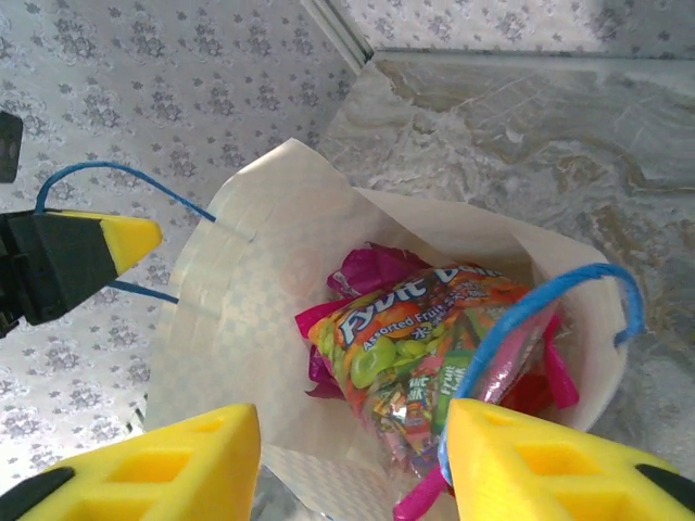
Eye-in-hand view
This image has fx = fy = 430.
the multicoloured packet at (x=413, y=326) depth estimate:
31.9 centimeters
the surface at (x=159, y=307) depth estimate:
71.9 centimeters
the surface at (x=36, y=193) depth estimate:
54.7 centimeters
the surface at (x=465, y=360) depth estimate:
26.9 centimeters
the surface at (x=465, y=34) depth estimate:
61.4 centimeters
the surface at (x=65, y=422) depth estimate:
67.9 centimeters
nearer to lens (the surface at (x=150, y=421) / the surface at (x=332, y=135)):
the surface at (x=150, y=421)
